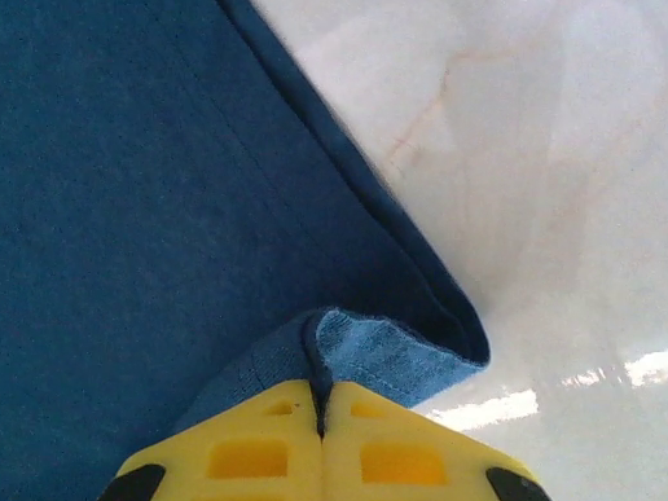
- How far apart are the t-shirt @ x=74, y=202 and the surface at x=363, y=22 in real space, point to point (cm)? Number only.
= 11.1
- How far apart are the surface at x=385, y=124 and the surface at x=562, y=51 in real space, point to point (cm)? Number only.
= 4.6
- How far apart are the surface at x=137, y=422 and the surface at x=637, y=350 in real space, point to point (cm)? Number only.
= 16.2
